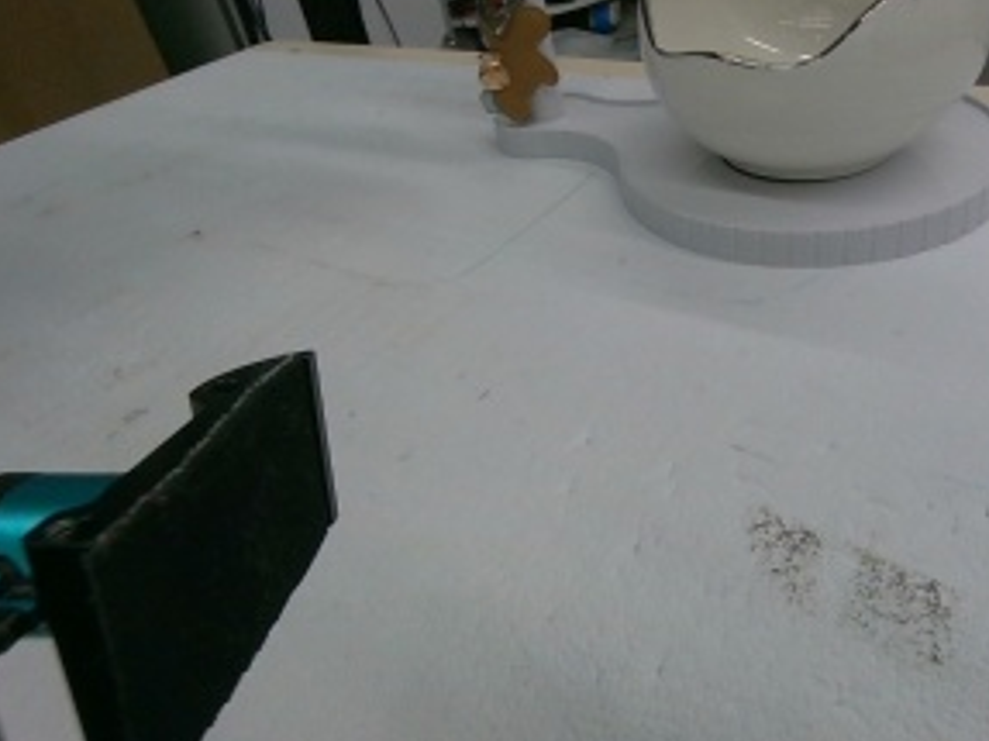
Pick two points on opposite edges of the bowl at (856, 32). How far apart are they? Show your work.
Real size ≈ 12.5 cm
Edges: (642, 58), (987, 58)
Size in the image = 987 - 642 = 345 px
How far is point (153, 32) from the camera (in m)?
2.166
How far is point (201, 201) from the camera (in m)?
0.410
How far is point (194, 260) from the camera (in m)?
0.353
